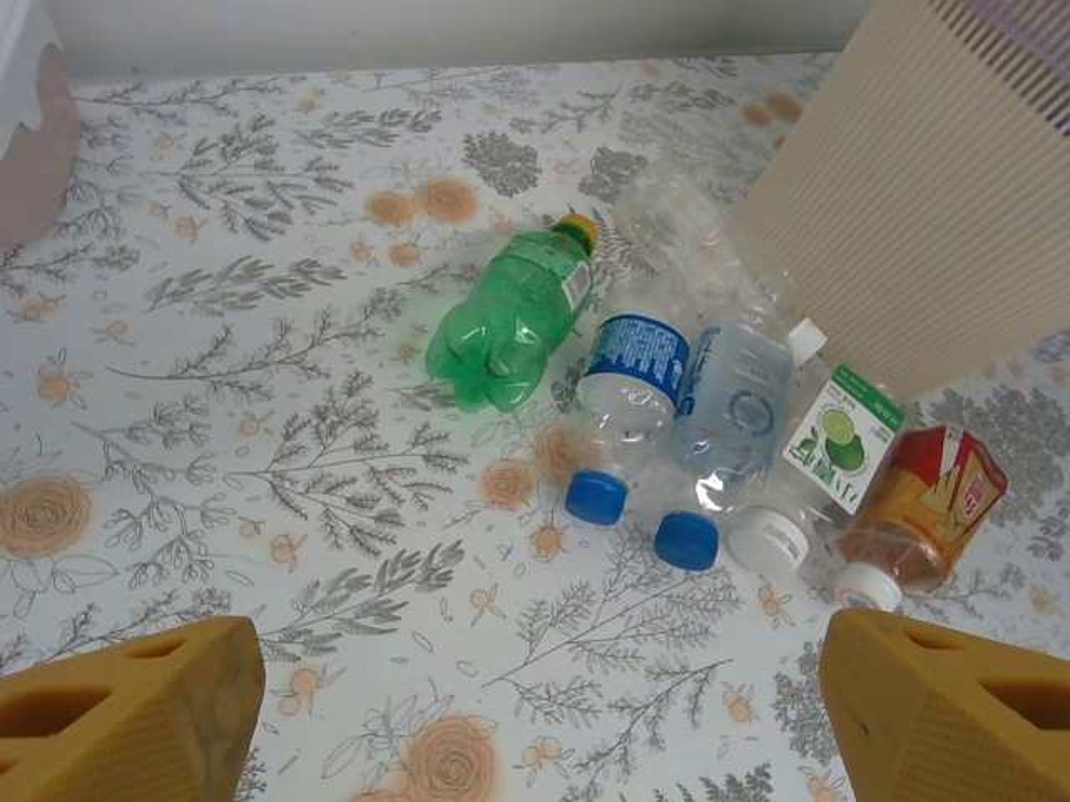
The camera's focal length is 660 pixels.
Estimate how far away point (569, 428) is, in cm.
39.2
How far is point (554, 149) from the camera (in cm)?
49.8
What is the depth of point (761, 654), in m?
0.362
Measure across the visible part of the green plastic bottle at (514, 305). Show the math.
Physical size ≈ 5.6 cm
Opposite edges: (482, 279), (561, 344)
Apparent size = sqrt((561 - 482)^2 + (344 - 279)^2) = 102 px
